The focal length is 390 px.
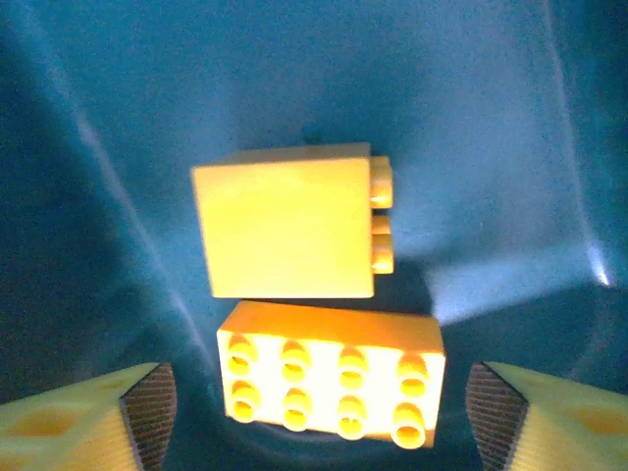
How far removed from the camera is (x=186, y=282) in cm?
12.7

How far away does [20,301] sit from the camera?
9.2cm

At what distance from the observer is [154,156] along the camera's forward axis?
0.376 feet

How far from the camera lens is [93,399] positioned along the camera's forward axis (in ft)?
0.232

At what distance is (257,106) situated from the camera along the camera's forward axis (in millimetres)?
106

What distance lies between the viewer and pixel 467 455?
0.120m

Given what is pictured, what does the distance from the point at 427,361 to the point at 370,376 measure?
0.016m

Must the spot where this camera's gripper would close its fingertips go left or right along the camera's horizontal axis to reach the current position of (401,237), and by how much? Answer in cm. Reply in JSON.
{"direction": "right", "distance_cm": 2.4}

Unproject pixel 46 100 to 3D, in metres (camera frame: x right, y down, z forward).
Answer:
(-0.077, -0.040, 0.109)

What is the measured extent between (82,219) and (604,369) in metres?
0.158

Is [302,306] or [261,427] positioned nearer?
[302,306]

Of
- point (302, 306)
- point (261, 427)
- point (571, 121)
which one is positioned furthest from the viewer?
point (261, 427)

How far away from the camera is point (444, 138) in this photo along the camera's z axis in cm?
10.2

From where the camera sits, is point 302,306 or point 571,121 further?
point 302,306

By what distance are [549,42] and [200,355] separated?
0.448ft

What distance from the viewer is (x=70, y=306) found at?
102mm

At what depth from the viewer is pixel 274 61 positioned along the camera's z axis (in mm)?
102

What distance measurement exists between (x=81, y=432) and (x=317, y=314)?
2.62 inches

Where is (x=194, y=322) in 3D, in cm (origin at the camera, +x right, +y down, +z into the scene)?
(-4.1, 2.8, 13.1)

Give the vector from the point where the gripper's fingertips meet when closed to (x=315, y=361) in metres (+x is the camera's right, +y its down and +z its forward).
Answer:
(-0.001, -0.001, 0.013)

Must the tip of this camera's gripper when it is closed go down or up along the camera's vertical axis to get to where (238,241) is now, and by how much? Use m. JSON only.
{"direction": "up", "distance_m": 0.034}

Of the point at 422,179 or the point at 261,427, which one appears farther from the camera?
the point at 261,427

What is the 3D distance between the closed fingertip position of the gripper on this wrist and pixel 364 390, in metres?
0.019

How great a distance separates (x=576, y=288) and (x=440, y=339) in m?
0.043

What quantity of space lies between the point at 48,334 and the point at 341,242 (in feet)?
0.254

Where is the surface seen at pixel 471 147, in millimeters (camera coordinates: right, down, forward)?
(42, -24, 102)

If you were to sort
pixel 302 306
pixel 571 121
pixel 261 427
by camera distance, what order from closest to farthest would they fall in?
1. pixel 571 121
2. pixel 302 306
3. pixel 261 427
